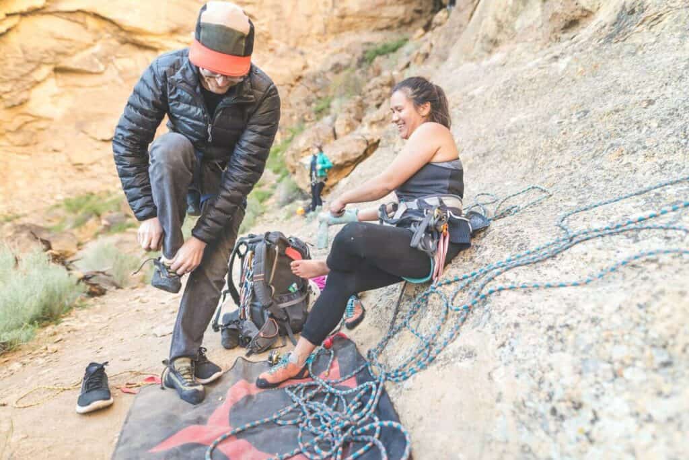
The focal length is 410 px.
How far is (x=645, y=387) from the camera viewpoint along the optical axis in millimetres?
1138

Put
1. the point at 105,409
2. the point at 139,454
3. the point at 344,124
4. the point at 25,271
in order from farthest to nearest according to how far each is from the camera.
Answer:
the point at 344,124 > the point at 25,271 > the point at 105,409 > the point at 139,454

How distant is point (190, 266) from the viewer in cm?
204

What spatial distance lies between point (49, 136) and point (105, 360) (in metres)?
10.9

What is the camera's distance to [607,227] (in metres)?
1.88

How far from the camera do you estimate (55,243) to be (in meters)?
8.54

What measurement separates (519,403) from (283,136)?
12.1 meters

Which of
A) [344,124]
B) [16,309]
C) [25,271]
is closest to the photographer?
[16,309]

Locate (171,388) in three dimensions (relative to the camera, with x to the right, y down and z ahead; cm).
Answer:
(-93, 85, 222)

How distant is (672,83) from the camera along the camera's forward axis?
11.0 ft

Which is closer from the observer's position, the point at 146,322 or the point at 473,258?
the point at 473,258

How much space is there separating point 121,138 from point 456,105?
5604mm

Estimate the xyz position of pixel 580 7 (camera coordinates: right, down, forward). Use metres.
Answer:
(3.13, -2.95, 5.48)

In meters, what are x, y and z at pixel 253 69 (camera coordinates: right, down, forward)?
(-0.48, -0.84, 2.18)

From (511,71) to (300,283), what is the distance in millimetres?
4910

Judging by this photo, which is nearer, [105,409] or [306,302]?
[105,409]

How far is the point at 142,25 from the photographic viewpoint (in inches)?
453

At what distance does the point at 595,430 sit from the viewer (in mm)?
1149

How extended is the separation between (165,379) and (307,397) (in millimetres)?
824

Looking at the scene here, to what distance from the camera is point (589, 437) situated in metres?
1.15

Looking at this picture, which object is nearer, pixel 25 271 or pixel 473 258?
pixel 473 258

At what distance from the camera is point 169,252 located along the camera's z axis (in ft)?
6.52

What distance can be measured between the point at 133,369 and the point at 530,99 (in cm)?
498
